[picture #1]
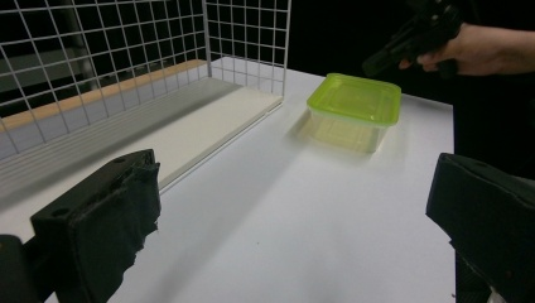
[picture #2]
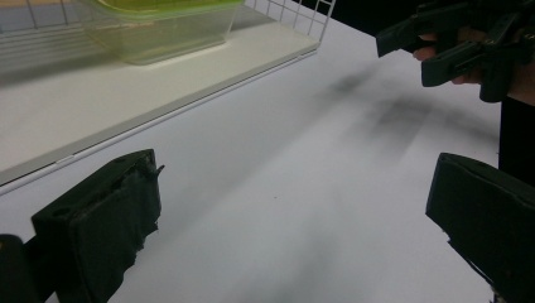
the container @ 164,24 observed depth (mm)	236
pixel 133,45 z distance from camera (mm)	229
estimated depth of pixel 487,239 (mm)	70
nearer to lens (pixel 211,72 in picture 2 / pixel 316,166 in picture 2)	pixel 316,166 in picture 2
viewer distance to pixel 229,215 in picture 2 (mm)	172
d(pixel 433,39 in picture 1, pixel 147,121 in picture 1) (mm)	412
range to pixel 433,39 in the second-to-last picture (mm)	386
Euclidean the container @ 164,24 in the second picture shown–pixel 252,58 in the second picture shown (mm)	101
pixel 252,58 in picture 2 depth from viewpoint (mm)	305
